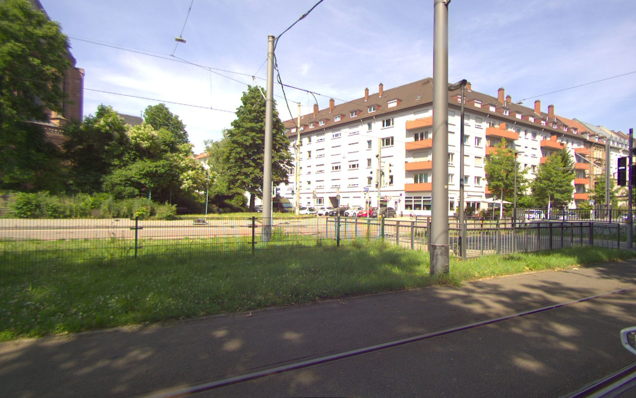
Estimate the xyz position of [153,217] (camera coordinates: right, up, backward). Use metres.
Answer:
(-13.48, -1.23, -26.41)

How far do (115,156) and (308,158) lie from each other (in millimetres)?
37853

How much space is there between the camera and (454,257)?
8.28 meters

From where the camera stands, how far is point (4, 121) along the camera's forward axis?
24.3m

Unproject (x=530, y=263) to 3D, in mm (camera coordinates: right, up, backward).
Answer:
(4970, -1409, -7705)

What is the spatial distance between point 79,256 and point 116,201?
2442 centimetres

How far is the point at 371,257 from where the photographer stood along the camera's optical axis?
8042mm

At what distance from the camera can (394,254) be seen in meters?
8.14

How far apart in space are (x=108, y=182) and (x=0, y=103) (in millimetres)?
8596

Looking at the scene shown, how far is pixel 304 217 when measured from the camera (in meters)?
33.2

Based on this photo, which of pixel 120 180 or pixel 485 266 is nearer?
pixel 485 266

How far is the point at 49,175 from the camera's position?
2844cm

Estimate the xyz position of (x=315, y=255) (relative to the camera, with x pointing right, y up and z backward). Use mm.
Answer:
(-135, -1317, -8304)

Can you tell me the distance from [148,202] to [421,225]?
27476 millimetres

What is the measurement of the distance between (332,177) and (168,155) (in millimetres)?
33358

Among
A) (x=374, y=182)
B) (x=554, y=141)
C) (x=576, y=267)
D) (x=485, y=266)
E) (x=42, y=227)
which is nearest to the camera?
(x=485, y=266)

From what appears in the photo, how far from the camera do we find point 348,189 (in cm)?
5617

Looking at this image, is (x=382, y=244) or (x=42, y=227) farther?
(x=42, y=227)

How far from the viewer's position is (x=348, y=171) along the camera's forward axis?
56291mm

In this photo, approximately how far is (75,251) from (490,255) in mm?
10658

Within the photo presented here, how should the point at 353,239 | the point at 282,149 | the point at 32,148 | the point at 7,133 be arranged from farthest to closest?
the point at 282,149 > the point at 32,148 > the point at 7,133 > the point at 353,239

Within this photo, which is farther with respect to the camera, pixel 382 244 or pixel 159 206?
pixel 159 206

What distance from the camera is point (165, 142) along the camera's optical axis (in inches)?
1280
